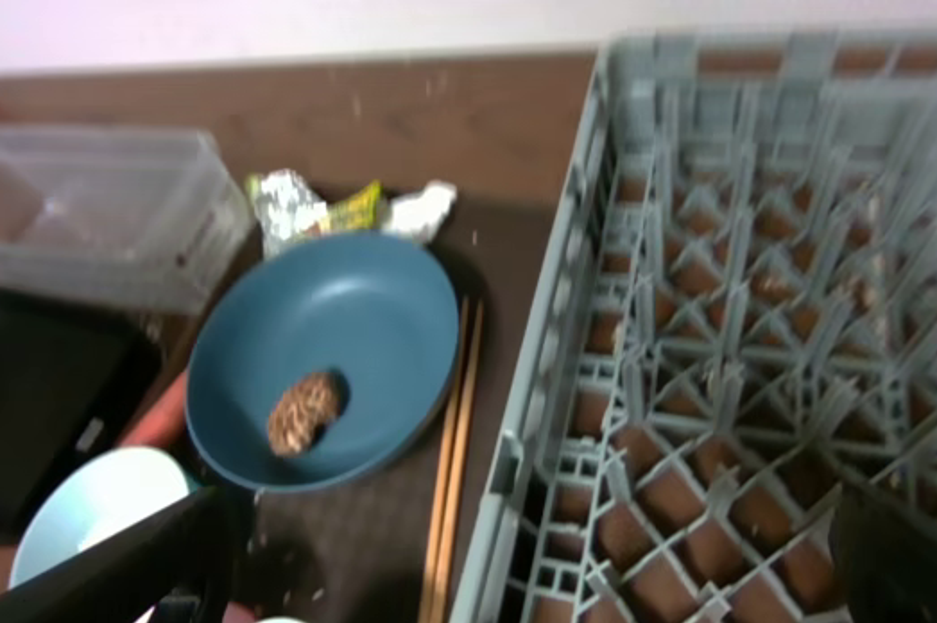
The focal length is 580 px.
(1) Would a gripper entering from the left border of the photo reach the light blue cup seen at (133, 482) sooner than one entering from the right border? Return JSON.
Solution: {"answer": "yes"}
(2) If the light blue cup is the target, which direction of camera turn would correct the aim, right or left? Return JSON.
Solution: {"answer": "left"}
